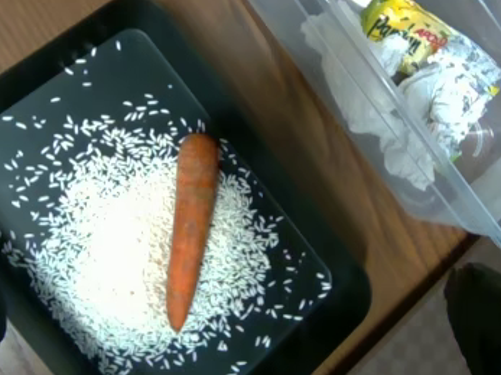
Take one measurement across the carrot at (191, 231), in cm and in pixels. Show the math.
Actual size ~ 12.7 cm
Edges: (184, 322), (200, 134)
Size in pixels = sqrt((200 - 184)**2 + (322 - 134)**2) = 189 px
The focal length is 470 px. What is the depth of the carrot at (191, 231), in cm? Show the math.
Depth = focal length * actual size / size in pixels = 470 * 12.7 / 189 = 31.6 cm
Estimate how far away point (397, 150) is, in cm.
31.6
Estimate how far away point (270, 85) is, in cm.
36.1
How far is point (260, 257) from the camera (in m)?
0.341
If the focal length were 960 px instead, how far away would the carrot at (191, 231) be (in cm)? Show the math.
Depth = focal length * actual size / size in pixels = 960 * 12.7 / 189 = 64.5 cm
